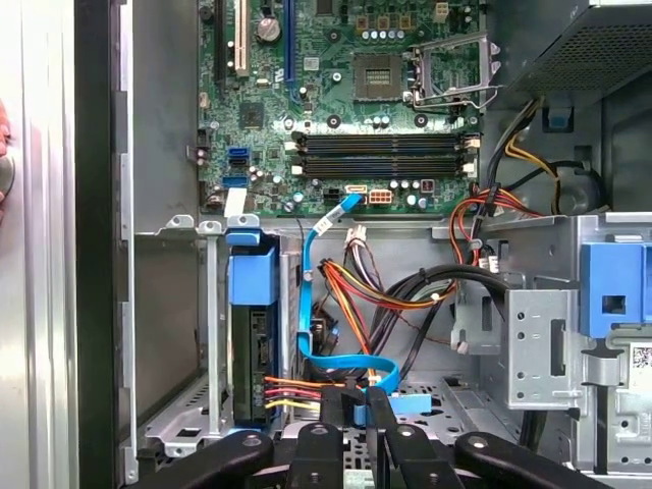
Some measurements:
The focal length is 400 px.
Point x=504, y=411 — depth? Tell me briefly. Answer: The distance from the camera to point x=504, y=411 is 11.6 inches.
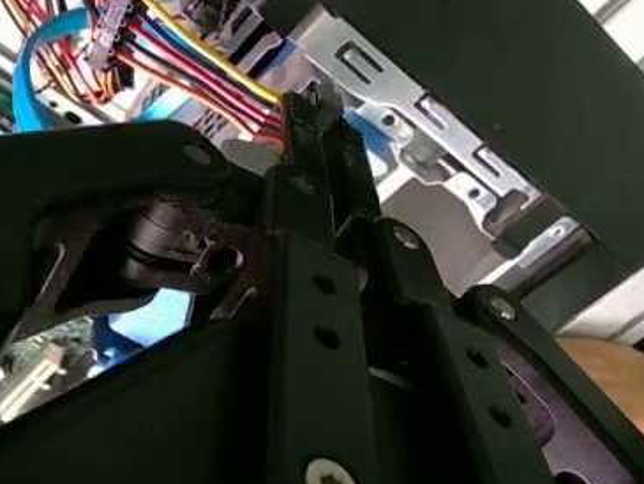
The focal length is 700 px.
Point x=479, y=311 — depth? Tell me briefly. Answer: The distance from the camera to point x=479, y=311 is 4.8 inches.
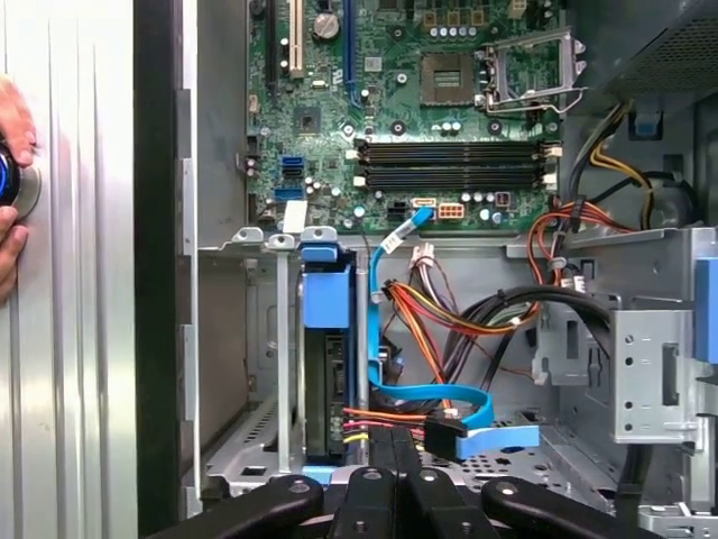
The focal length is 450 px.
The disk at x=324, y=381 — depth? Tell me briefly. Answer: The distance from the camera to the disk at x=324, y=381 is 8.6 inches.
